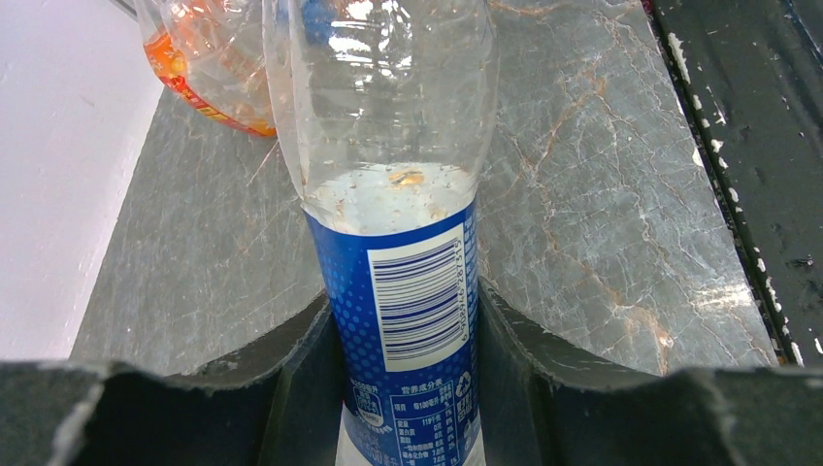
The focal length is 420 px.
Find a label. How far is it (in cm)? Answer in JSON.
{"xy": [401, 277], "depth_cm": 9.1}
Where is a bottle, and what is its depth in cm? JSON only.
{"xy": [381, 67], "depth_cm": 8.5}
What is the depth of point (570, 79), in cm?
30.9
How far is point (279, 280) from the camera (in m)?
0.383
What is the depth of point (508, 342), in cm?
8.9
